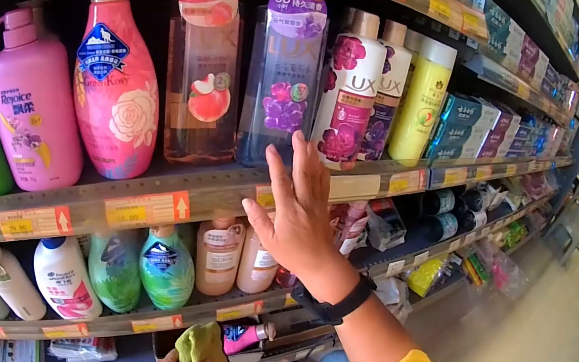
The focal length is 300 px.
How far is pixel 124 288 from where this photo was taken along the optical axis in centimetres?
41.2

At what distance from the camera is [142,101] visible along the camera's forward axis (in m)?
0.260

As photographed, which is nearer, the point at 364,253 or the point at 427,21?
the point at 427,21

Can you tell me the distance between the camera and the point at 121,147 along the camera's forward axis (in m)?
0.274

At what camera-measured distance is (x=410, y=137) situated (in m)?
0.463

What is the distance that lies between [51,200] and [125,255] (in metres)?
0.160

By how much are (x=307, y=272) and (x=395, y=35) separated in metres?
0.323

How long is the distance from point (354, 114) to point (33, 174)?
38.1 cm

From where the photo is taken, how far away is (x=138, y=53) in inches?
9.40

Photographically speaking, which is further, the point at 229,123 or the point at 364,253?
the point at 364,253

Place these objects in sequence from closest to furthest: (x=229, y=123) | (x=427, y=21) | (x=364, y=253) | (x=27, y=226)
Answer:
(x=27, y=226) < (x=229, y=123) < (x=427, y=21) < (x=364, y=253)

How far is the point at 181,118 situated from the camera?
32.4cm

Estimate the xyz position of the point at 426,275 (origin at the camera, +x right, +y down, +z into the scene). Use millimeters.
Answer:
(495, 309, 952)

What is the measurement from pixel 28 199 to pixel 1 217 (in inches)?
1.57

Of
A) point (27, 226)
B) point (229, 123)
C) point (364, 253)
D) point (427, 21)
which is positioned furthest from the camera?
point (364, 253)

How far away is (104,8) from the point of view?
202 millimetres

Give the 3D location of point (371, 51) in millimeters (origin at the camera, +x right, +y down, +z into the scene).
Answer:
(103, -149, 325)

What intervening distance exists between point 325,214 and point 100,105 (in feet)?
0.871

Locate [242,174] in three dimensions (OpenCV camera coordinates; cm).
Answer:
(-5.6, -0.8, 36.2)

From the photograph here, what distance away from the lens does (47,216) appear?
0.245 metres

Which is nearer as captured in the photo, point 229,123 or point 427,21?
point 229,123

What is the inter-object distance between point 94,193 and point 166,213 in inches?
3.38

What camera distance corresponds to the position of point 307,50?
289 millimetres
